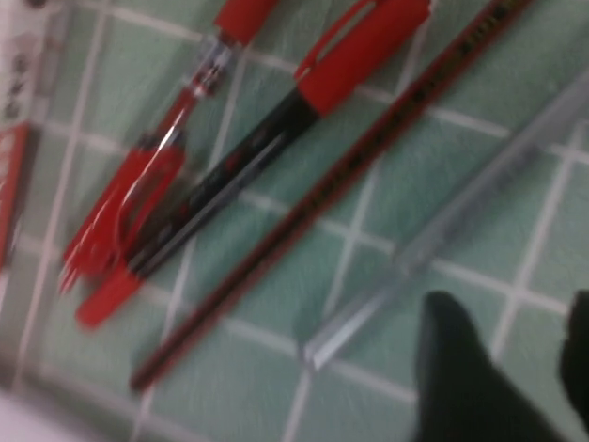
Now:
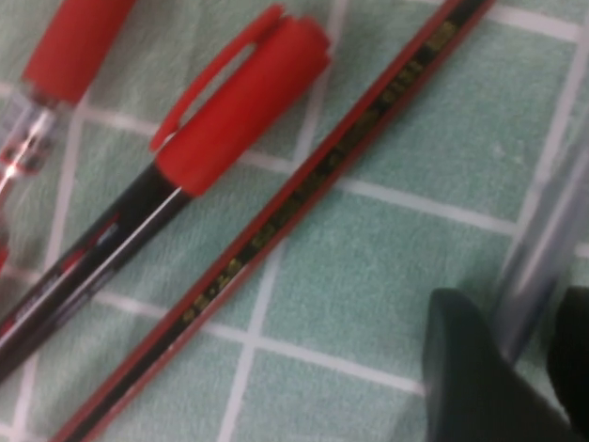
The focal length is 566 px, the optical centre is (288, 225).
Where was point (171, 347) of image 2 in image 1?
[293, 232]
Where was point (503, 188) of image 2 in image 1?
[557, 118]
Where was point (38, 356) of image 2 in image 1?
[196, 239]
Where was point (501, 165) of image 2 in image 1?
[556, 100]
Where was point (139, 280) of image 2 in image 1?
[273, 183]
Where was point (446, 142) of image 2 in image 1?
[514, 81]
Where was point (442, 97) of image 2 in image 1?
[512, 47]
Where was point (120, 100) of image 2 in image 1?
[271, 49]
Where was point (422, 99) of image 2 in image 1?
[496, 48]
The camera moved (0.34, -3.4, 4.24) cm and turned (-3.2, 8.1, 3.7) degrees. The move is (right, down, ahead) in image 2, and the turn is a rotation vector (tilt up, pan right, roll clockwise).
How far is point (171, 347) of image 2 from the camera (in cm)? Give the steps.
In image 1: (293, 232)
Lens distortion: small
Corrected for the turn = (293, 232) rotated by (3.2, -8.1, -3.7) degrees = (212, 203)
Parallax in y = 203 − 347 = -144 px
Pixels from centre = 203 − 225 = -22 px
Depth = (focal length × move down − pixels from centre × move ahead) ÷ parallax = (566 × (-3.4) − (-22) × 4.24) ÷ (-144) = (-1924.4 − (-93.28)) ÷ (-144) = -1831.12 ÷ (-144) = 12.7 cm
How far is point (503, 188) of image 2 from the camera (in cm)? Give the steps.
In image 1: (557, 118)
Lens distortion: small
Corrected for the turn = (557, 118) rotated by (3.2, -8.1, -3.7) degrees = (459, 78)
Parallax in y = 78 − 188 = -110 px
Pixels from centre = 78 − 225 = -147 px
Depth = (focal length × move down − pixels from centre × move ahead) ÷ parallax = (566 × (-3.4) − (-147) × 4.24) ÷ (-110) = (-1924.4 − (-623.28)) ÷ (-110) = -1301.12 ÷ (-110) = 11.8 cm
